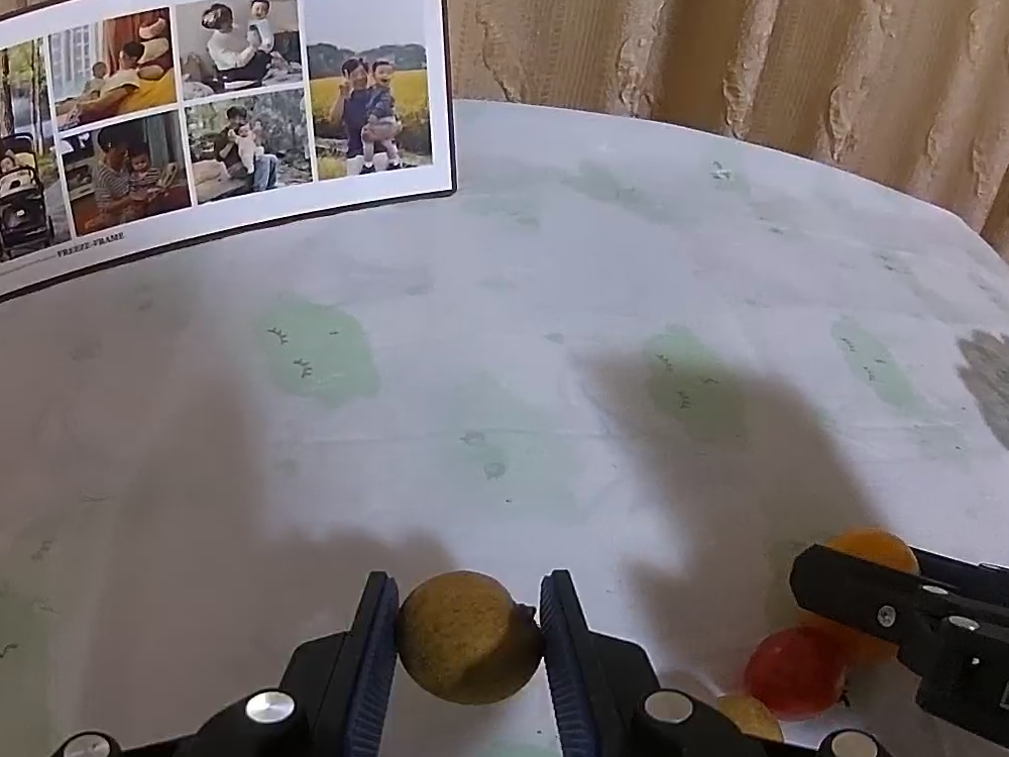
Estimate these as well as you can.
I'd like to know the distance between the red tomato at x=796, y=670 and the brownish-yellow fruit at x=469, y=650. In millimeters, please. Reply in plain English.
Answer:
Straight-line distance, the red tomato at x=796, y=670 to the brownish-yellow fruit at x=469, y=650: 94 mm.
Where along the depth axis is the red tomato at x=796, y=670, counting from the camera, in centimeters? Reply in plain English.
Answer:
The camera is separated from the red tomato at x=796, y=670 by 13.7 cm.
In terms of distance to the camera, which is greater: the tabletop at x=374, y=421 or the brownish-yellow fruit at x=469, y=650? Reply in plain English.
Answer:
Of the tabletop at x=374, y=421 and the brownish-yellow fruit at x=469, y=650, the one with the larger depth is the tabletop.
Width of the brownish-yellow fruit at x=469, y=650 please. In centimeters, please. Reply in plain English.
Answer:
To fit around the brownish-yellow fruit at x=469, y=650, the fingers should spread 2.8 cm.
